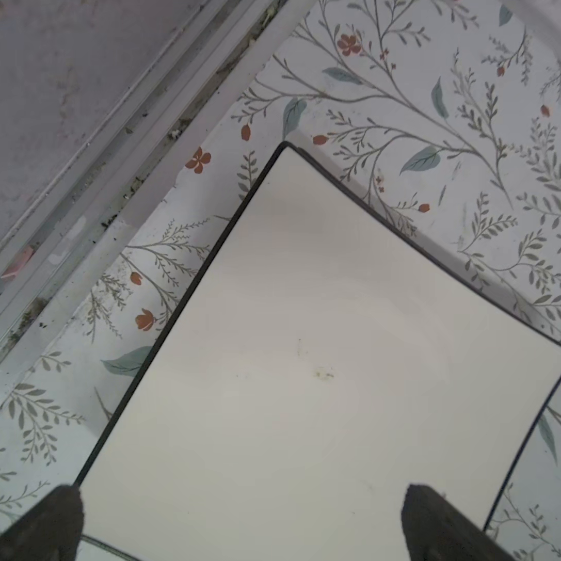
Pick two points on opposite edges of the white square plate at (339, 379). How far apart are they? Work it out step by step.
Actual span ≈ 21.8 cm
Opposite edges: (167, 327), (485, 520)
Span in pixels = √((485 - 167)² + (520 - 327)²) = 372 px
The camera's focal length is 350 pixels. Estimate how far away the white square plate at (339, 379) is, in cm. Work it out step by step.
Depth = focal length × actual span / span in pixels = 350 × 21.8 / 372 = 20.5 cm
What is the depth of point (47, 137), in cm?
22.7
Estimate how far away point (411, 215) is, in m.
0.240
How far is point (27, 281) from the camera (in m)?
0.235
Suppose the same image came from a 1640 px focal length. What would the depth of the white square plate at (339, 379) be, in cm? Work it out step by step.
Depth = focal length × actual span / span in pixels = 1640 × 21.8 / 372 = 96.1 cm
